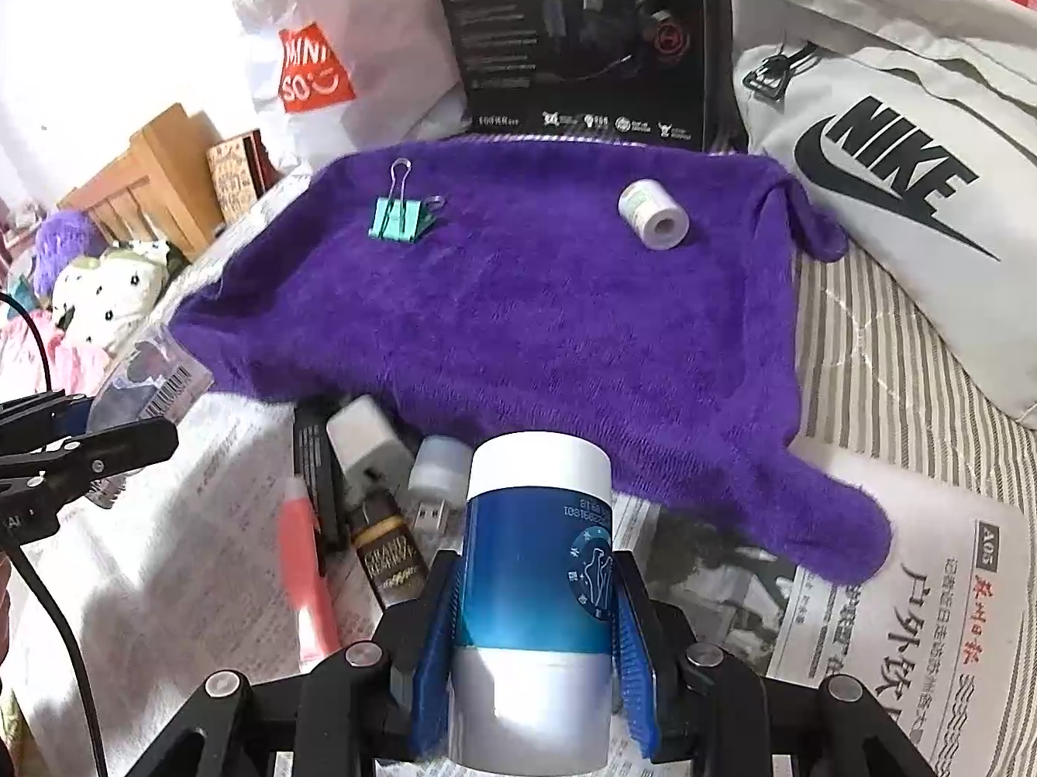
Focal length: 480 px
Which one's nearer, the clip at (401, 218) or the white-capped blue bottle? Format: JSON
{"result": "white-capped blue bottle"}

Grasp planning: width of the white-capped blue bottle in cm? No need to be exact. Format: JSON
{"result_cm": 3}

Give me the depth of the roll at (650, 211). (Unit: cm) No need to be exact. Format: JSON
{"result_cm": 22}

